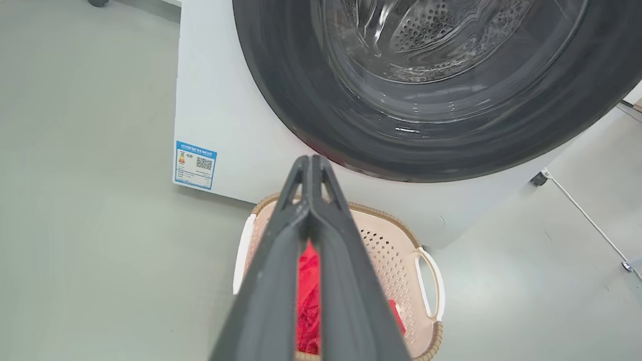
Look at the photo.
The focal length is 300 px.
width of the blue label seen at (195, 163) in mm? 74 mm
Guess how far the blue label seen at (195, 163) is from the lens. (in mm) 557 mm
